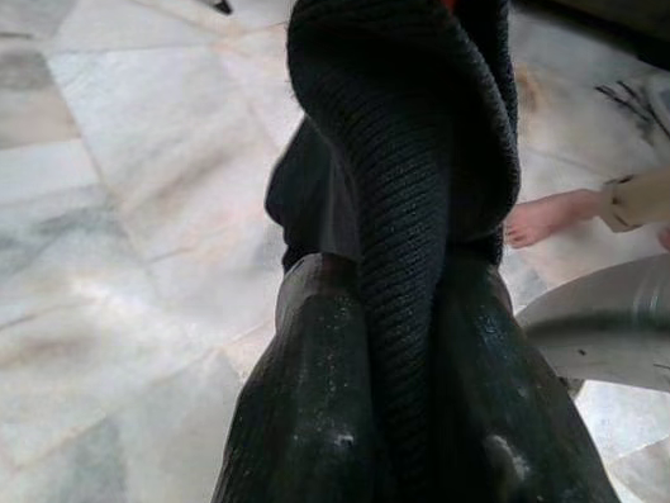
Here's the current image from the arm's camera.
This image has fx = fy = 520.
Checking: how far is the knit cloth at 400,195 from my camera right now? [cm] Depth: 6.7 centimetres.
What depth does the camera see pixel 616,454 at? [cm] Estimated at 88.8 centimetres.
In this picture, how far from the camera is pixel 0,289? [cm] Approximately 82.9 centimetres.
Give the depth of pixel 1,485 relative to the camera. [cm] 70.9 centimetres from the camera.
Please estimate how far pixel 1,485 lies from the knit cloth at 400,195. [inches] Looks like 33.6 inches.
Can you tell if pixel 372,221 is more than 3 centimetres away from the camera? yes
